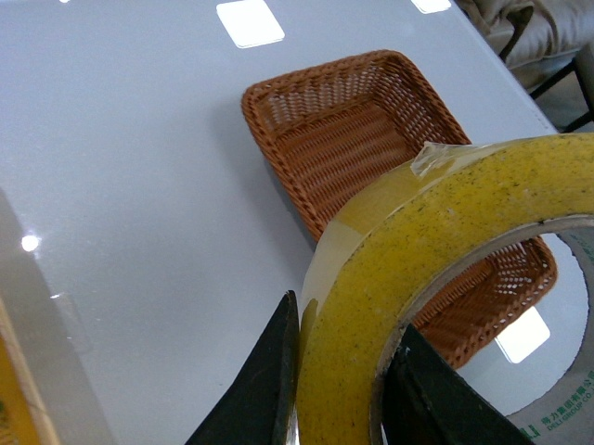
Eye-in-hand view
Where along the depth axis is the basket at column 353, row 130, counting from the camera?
I'd estimate 49.2 cm.
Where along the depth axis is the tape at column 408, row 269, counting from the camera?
I'd estimate 7.0 cm.
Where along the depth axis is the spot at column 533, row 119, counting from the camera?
I'd estimate 61.7 cm.
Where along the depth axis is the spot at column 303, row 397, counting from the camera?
I'd estimate 7.5 cm.
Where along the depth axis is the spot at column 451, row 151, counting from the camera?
I'd estimate 8.7 cm.
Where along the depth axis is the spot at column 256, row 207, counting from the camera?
I'd estimate 42.2 cm.
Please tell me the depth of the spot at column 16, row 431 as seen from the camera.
Maybe 26.8 cm.
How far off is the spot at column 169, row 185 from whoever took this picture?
Its depth is about 40.9 cm.
